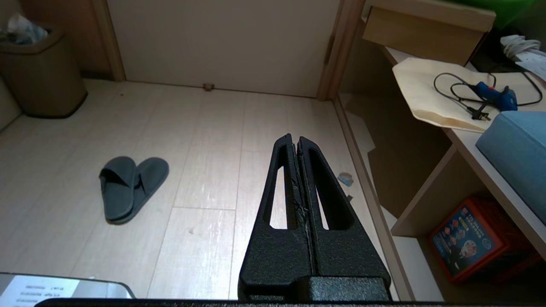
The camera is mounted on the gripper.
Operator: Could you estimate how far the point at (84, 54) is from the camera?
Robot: approx. 123.4 centimetres
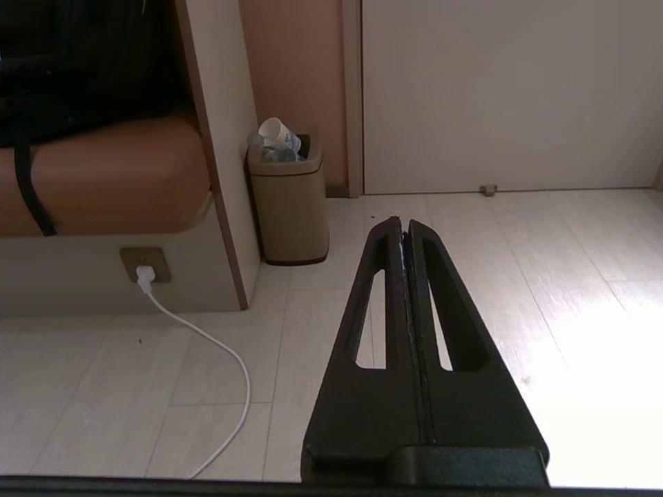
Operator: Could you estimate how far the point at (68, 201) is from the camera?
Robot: approx. 74.1 centimetres
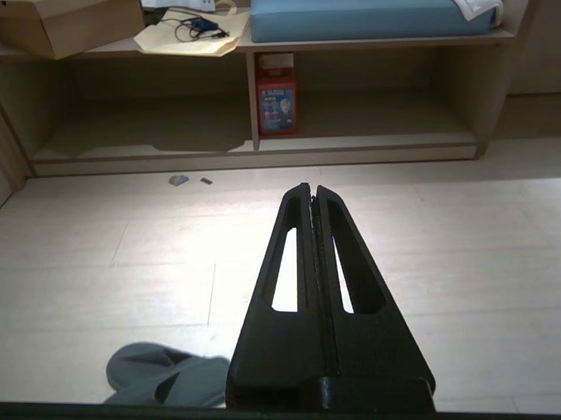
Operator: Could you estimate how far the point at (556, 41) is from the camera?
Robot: approx. 161.1 centimetres
